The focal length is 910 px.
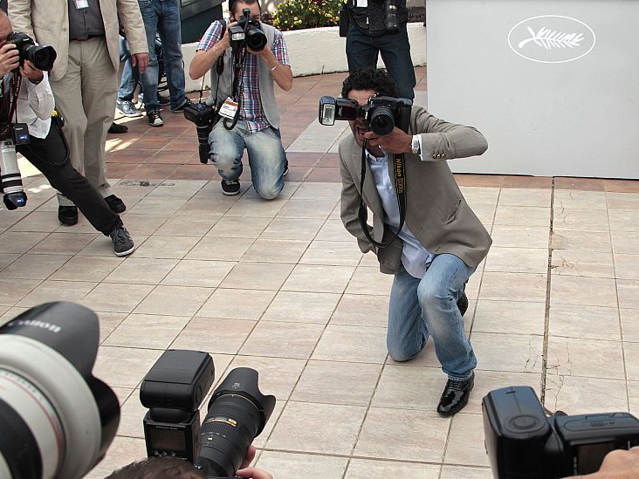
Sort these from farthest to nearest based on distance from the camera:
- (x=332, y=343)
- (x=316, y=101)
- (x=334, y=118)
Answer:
(x=316, y=101) → (x=332, y=343) → (x=334, y=118)

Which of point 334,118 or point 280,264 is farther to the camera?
point 280,264

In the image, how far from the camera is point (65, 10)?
19.8 feet

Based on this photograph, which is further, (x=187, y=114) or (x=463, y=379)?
(x=187, y=114)

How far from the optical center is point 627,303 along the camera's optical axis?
4837 millimetres

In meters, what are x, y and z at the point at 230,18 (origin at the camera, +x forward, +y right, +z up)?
(6.44, -0.62, 1.55)

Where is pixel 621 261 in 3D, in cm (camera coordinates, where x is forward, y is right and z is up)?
(534, 176, -13)

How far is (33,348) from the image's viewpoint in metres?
1.31

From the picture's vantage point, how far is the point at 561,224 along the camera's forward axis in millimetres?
5930

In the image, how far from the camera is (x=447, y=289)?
3828 millimetres

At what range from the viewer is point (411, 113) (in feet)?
13.0

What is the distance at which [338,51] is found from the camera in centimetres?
1077

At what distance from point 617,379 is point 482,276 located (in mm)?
1269

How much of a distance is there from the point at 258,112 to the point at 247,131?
0.16 m

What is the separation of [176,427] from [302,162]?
5.32 meters

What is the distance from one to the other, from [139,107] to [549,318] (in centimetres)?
598

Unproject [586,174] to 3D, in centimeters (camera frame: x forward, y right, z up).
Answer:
(674, 196, 48)

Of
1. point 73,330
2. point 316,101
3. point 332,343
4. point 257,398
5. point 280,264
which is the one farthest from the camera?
point 316,101

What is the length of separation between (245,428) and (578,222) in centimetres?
400

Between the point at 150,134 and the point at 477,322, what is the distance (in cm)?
484

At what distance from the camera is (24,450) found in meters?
1.24

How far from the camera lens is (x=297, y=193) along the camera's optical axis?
6.82 metres

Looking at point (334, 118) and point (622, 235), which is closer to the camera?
point (334, 118)
